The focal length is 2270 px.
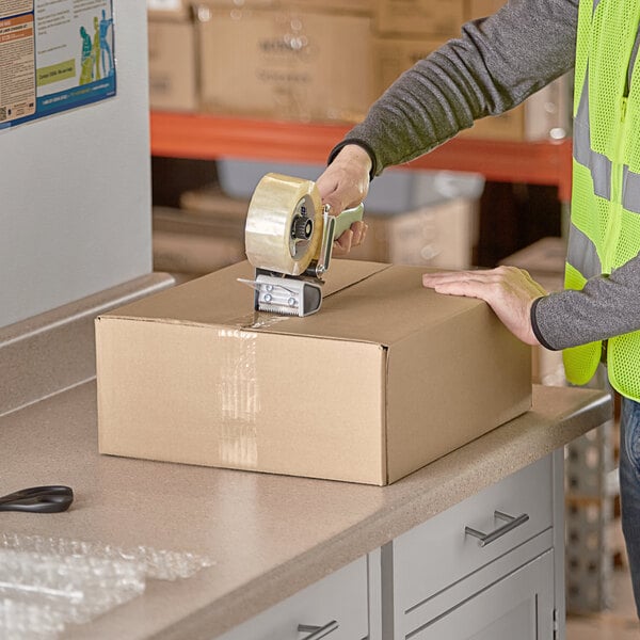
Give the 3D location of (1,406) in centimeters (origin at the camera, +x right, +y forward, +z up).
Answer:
(-41, 296, -11)

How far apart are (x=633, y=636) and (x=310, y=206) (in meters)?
2.50

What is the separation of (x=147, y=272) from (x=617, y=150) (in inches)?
40.3

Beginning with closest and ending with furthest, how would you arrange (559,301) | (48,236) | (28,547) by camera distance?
1. (28,547)
2. (559,301)
3. (48,236)

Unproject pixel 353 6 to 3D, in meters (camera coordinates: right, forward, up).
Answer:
(0.08, 5.28, 0.73)

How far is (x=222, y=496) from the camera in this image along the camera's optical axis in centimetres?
246

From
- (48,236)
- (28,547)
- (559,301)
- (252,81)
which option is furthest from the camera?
(252,81)

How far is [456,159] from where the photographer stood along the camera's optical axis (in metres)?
5.34

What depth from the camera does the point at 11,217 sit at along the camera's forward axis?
3.05m

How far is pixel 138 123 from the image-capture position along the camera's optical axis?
3426mm

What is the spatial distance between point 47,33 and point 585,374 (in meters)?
0.86

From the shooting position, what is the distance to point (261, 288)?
8.52 feet

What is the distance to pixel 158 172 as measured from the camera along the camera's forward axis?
683 centimetres

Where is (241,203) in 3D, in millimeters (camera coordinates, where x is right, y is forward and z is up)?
(-213, 6173, 317)

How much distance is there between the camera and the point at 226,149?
5.71 m

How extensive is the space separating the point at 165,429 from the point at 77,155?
0.75m

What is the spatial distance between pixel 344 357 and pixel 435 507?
215 millimetres

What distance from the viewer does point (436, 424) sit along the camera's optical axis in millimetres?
2577

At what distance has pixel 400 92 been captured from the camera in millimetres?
3117

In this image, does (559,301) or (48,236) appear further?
(48,236)

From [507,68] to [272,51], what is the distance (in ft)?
7.83

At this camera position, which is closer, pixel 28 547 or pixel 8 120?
pixel 28 547

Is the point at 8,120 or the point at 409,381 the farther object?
the point at 8,120
